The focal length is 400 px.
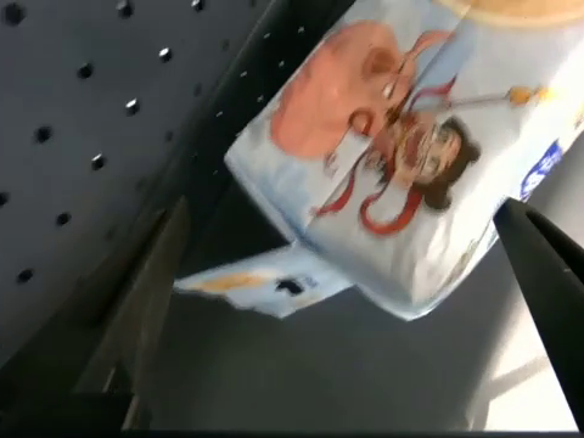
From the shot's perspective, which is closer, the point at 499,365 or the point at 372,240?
the point at 372,240

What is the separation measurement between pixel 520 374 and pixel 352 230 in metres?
0.131

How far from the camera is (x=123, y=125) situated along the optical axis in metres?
0.176

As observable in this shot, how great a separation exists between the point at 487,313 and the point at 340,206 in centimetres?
12.1

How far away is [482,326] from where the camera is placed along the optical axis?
0.627 ft

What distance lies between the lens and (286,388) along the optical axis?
0.704ft

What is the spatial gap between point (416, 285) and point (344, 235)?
0.025 m

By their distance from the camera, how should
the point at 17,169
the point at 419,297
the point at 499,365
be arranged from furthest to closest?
the point at 499,365
the point at 17,169
the point at 419,297

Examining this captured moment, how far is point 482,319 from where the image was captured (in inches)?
7.56

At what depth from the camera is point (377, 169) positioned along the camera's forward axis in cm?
11.9

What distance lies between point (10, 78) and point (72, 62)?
0.068 ft

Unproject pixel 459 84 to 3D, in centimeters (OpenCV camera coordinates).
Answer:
(5.1, -4.1, 11.8)

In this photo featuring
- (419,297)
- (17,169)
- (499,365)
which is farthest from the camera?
(499,365)

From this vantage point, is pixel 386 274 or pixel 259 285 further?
pixel 259 285

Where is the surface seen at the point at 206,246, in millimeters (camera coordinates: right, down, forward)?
(-52, 17, 244)

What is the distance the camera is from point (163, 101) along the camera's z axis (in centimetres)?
18.7

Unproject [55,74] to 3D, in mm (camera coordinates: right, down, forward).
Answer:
(-83, -50, 144)

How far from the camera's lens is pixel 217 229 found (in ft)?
0.798

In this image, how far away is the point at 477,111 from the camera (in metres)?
0.114

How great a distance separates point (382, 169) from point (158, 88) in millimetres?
116

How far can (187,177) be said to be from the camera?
224 millimetres

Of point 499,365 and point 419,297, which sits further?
point 499,365

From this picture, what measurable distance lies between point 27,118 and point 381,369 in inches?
7.38
